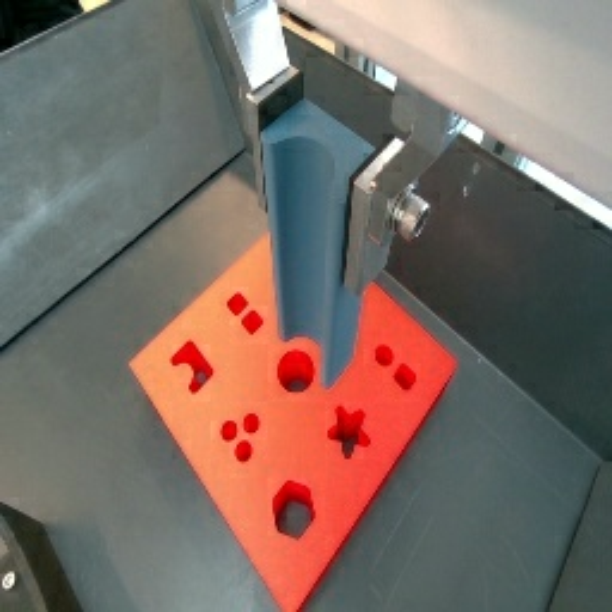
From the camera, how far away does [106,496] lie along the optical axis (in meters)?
0.354

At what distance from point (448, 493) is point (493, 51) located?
1.150ft

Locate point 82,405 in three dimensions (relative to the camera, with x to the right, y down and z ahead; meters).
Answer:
(-0.231, 0.080, 0.395)

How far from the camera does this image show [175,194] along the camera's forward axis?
0.519 meters

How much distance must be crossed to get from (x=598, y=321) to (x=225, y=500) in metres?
0.329

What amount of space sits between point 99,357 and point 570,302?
0.473 meters

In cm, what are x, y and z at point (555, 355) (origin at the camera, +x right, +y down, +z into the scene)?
(24.4, 3.5, 35.1)

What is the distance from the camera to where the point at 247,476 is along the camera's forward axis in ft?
1.025

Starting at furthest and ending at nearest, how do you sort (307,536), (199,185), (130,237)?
(199,185), (130,237), (307,536)

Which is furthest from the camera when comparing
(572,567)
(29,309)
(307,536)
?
(29,309)

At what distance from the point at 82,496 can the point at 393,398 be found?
0.303 m

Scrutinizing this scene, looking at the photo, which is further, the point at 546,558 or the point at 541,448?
the point at 541,448

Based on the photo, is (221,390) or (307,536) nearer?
(307,536)

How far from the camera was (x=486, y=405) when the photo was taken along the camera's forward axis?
39.1cm

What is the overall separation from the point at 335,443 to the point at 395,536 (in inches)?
3.47

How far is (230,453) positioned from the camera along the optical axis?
0.321 meters

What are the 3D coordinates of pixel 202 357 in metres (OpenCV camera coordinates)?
(-0.096, 0.038, 0.369)

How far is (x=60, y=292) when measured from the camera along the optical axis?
44.9 cm

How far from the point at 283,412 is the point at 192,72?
1.324ft

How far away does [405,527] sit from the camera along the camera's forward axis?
0.340m

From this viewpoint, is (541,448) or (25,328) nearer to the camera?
(541,448)

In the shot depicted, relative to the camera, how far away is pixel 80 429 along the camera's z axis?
383 millimetres

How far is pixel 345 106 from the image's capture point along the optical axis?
15.49 inches
